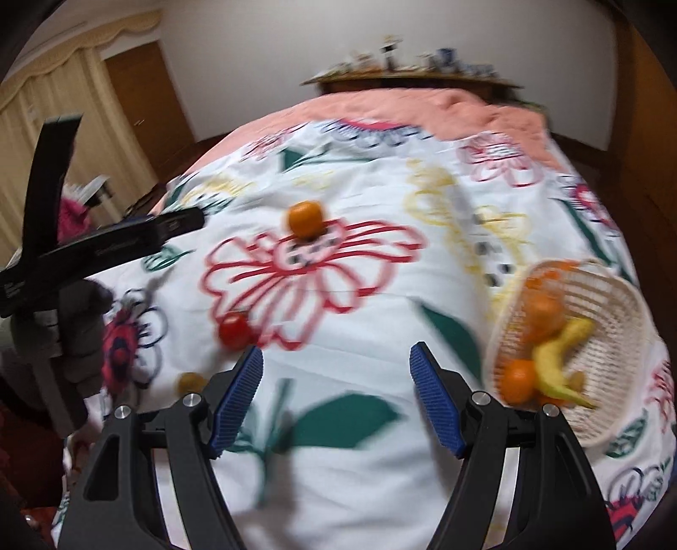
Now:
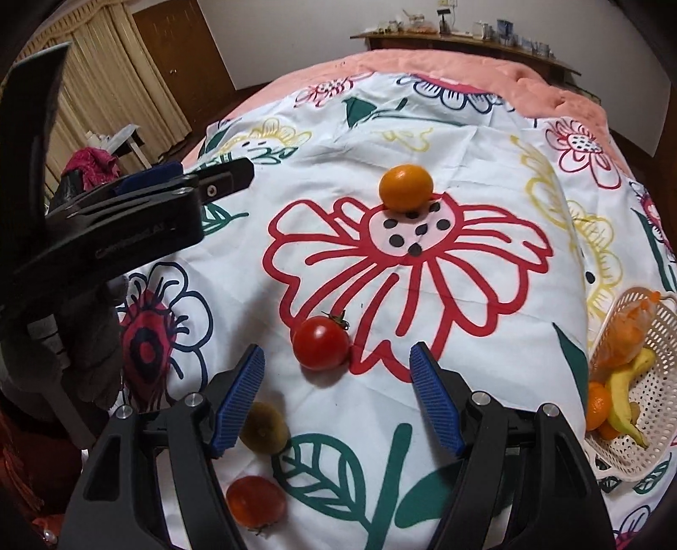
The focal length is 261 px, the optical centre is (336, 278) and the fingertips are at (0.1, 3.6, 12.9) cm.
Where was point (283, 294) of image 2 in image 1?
[214, 303]
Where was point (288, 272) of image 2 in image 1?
[218, 288]
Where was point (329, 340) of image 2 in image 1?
[237, 326]
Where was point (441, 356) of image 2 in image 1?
[315, 330]
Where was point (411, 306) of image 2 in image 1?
[298, 300]
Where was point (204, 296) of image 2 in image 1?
[161, 309]
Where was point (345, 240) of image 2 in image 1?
[259, 263]
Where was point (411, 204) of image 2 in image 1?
[306, 231]
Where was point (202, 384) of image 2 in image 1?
[158, 370]
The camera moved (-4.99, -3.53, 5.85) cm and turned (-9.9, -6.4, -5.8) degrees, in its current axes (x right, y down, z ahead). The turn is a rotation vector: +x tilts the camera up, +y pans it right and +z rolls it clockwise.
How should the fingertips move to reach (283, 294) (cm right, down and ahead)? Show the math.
Match in image 1: (214, 303)
Lens distortion: small
With the camera's turn undone = (214, 303) rotated by (9.9, 6.4, 5.8) degrees = (248, 247)
Shift in y = 247 - 294 = -47 px
Pixels from centre = 247 - 278 = -31 px
Depth = (focal length * move down - pixels from centre * move ahead) / shift = (261 * (-3.53) - (-31) * 5.85) / (-47) = (-921.33 - (-181.35)) / (-47) = -739.98 / (-47) = 15.7 cm
Right of the camera = (x - centre x) * depth / focal length = (283 - 336) * 15.7 / 261 = -3.2 cm
Down from the camera = (y - centre y) * depth / focal length = (294 - 278) * 15.7 / 261 = 1.0 cm
Offset = (right, down, depth) - fingertips = (-3.2, 1.0, 15.7) - (0.1, 3.6, 12.9) = (-3.3, -2.6, 2.8) cm
Between the fingers? no
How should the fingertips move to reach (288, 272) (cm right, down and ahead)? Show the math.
Match in image 1: (218, 288)
Lens distortion: small
With the camera's turn undone = (218, 288) rotated by (9.9, 6.4, 5.8) degrees = (252, 233)
Shift in y = 233 - 272 = -39 px
Pixels from centre = 233 - 278 = -45 px
Depth = (focal length * move down - pixels from centre * move ahead) / shift = (261 * (-3.53) - (-45) * 5.85) / (-39) = (-921.33 - (-263.25)) / (-39) = -658.08 / (-39) = 16.9 cm
Right of the camera = (x - centre x) * depth / focal length = (288 - 336) * 16.9 / 261 = -3.1 cm
Down from the camera = (y - centre y) * depth / focal length = (272 - 278) * 16.9 / 261 = -0.4 cm
Offset = (right, down, depth) - fingertips = (-3.1, -0.4, 16.9) - (0.1, 3.6, 12.9) = (-3.2, -4.0, 4.0) cm
Between the fingers? no
